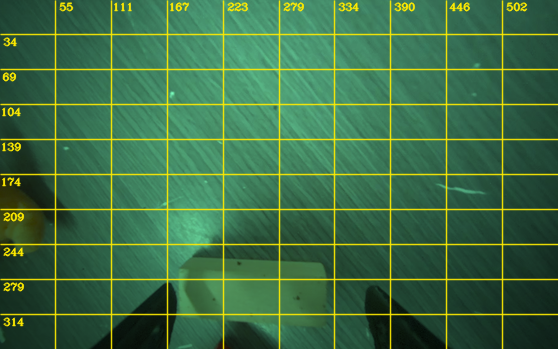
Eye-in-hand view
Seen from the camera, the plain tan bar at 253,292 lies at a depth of 10.0 cm.
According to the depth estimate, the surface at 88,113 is 11.8 cm from the camera.
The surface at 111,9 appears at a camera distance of 11.5 cm.
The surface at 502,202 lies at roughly 10.3 cm from the camera.
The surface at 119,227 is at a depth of 12.0 cm.
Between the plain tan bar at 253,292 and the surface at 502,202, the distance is 12.9 cm.
